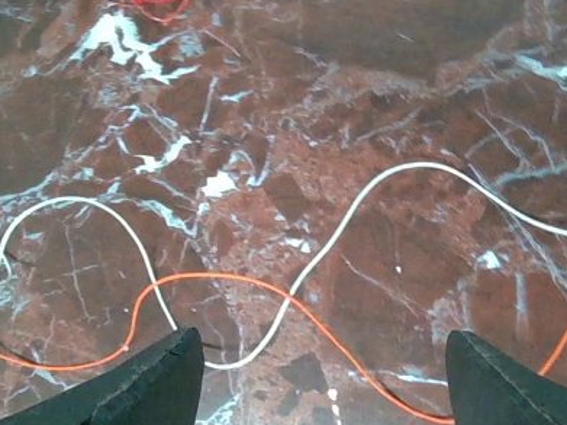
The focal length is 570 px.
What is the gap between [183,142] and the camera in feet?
1.242

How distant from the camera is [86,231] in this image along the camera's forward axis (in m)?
0.393

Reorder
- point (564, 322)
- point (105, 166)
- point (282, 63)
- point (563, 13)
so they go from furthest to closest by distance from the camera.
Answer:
point (105, 166)
point (282, 63)
point (563, 13)
point (564, 322)

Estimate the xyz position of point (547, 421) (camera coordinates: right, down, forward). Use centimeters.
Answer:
(3.9, 3.0, 7.8)

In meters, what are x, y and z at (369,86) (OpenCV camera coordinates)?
(0.052, -0.075, 0.346)

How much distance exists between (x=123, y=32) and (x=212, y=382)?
0.239m

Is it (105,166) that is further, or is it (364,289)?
(105,166)

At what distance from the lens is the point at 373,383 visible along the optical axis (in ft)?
1.053

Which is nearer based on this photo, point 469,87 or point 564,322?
point 564,322

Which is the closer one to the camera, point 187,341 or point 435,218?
point 187,341

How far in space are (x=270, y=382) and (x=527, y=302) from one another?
6.19 inches

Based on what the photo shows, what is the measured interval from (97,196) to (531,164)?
275 mm

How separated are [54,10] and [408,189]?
27.9 cm

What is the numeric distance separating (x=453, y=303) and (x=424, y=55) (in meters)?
0.146

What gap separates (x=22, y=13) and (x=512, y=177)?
13.93 inches

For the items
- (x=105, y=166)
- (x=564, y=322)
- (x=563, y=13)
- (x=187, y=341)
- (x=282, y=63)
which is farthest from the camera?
(x=105, y=166)

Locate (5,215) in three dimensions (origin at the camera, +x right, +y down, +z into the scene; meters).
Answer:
(-0.195, 0.003, 0.415)

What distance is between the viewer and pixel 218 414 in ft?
1.140

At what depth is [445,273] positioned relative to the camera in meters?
0.317

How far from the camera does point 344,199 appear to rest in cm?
34.1

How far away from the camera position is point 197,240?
1.204 ft

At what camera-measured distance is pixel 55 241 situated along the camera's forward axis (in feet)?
1.310

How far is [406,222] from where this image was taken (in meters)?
0.327
